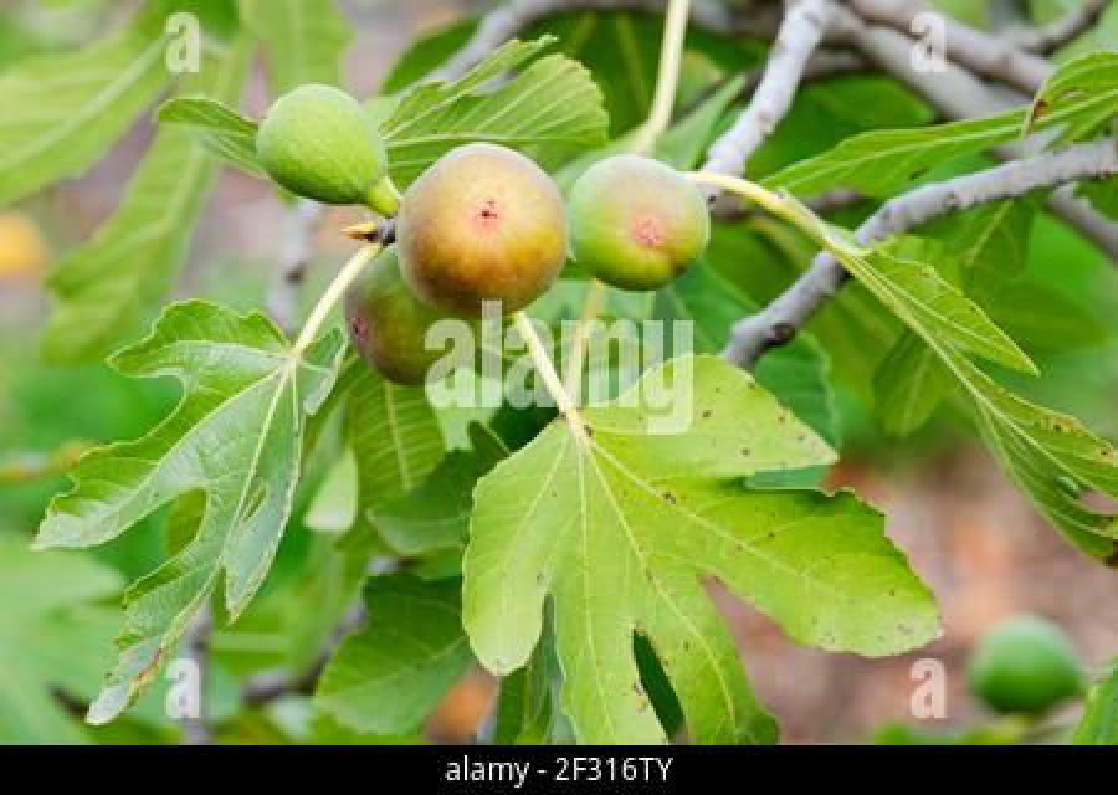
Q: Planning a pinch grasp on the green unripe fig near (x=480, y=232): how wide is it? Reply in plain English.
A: In reality, the green unripe fig near (x=480, y=232) is 3.9 cm wide.
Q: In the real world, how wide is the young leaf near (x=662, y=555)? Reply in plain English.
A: The young leaf near (x=662, y=555) is roughly 10.3 cm across.
